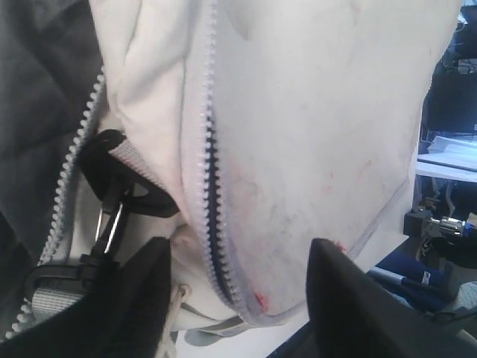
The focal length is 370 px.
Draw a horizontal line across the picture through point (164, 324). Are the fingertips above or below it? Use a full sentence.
The fingertips appear above point (164, 324) in the picture.
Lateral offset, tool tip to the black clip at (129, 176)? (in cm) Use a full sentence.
The left-right offset of the black clip at (129, 176) with respect to the end effector is 4.2 cm to the left.
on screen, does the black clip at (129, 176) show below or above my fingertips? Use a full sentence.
The black clip at (129, 176) appears above the fingertips in the photo.
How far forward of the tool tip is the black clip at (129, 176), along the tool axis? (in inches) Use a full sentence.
Depth-wise, along the approach, the black clip at (129, 176) lies in front of the fingers by 1.0 in.
